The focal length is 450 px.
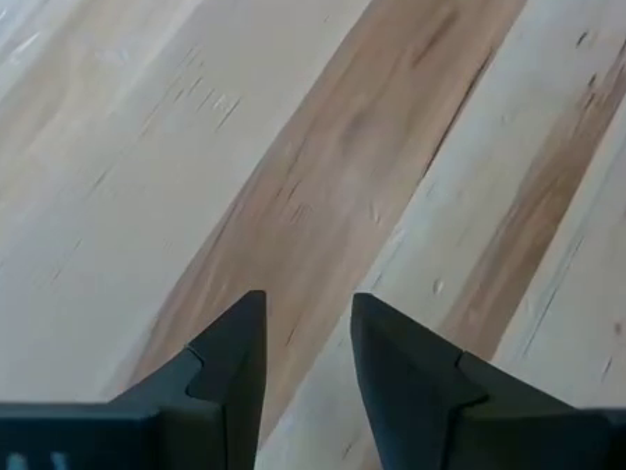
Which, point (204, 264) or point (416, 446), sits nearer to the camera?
point (416, 446)

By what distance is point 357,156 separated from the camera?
0.14 metres

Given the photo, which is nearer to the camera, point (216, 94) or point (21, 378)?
point (21, 378)

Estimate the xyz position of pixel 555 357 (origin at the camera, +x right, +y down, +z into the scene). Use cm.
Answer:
(7.2, 3.7, 13.9)

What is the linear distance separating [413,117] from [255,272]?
0.226 ft

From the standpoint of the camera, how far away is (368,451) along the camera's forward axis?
0.12 meters

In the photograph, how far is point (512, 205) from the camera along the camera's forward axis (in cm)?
14.5

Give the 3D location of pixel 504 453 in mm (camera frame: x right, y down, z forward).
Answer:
(21, 25, 52)

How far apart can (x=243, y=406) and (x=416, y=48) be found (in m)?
0.13

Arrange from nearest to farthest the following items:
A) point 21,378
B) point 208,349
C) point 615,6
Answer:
point 208,349, point 21,378, point 615,6

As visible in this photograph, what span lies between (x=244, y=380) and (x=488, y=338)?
0.09 metres

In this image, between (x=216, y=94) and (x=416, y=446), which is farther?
(x=216, y=94)

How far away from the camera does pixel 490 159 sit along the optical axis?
5.76 inches

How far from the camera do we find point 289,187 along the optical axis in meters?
0.13

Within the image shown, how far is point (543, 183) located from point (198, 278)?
0.363ft

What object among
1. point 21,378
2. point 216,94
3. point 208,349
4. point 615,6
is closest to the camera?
point 208,349

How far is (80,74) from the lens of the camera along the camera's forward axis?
0.13m

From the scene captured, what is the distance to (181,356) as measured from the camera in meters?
0.07

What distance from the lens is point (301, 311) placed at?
0.13 metres

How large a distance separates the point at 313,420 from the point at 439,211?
72mm

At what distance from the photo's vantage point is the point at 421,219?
139mm

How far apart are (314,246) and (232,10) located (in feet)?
0.26

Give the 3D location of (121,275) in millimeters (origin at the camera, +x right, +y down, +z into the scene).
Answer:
(-53, 11, 121)
